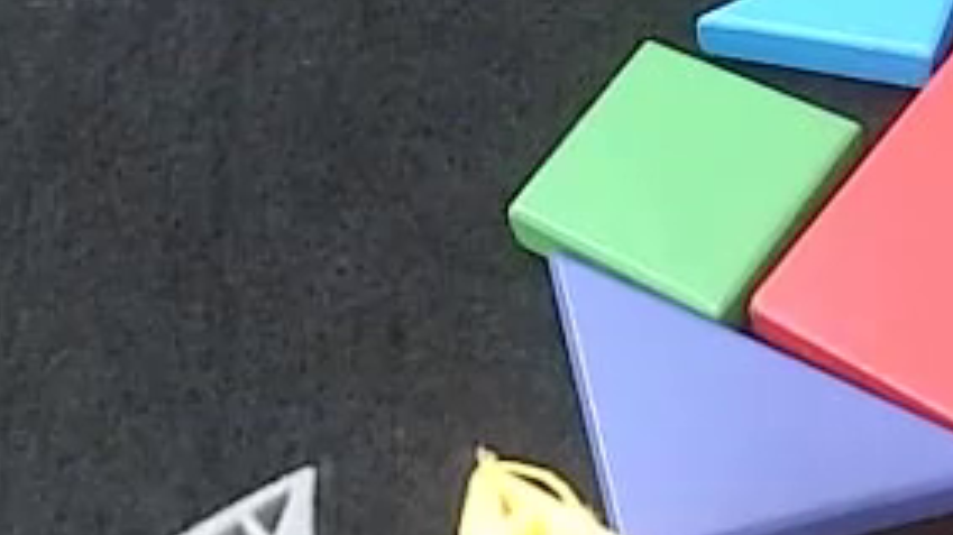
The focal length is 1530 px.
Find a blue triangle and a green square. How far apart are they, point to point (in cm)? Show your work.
Blue triangle: at (867, 11), depth: about 21.8 cm
Green square: at (695, 166), depth: about 20.7 cm
Offset in the image plane: about 3.5 cm
Depth offset = 21.8 - 20.7 = 1.1 cm
Total distance = sqrt(offset in the image plane^2 + depth offset^2) = sqrt(3.5^2 + 1.1^2) = 3.7 cm
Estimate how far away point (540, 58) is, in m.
0.240
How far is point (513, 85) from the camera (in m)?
0.238
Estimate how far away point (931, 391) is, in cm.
18.3
